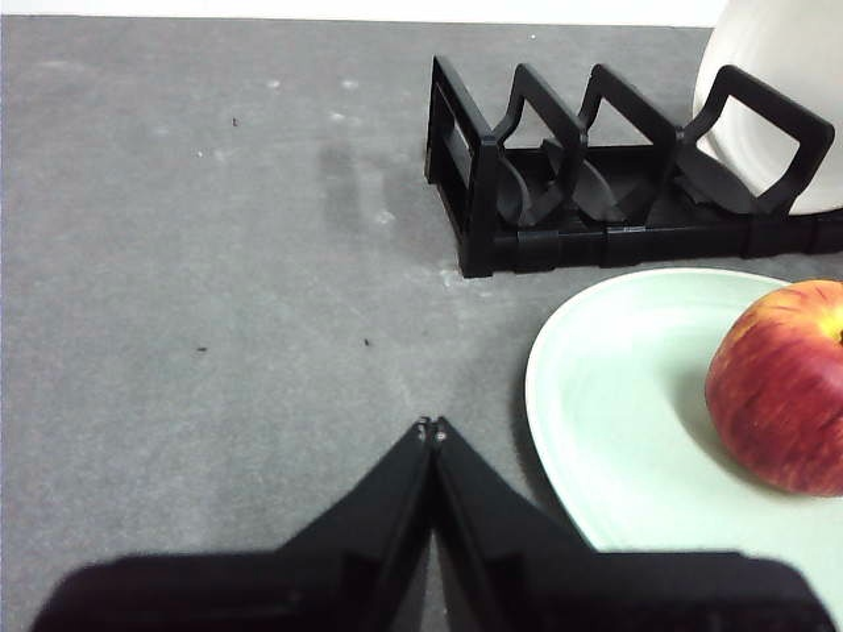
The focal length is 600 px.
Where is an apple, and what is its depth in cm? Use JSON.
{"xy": [773, 381], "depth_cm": 19.8}
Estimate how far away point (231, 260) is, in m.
0.32
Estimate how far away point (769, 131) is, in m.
0.39
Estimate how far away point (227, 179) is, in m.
0.38
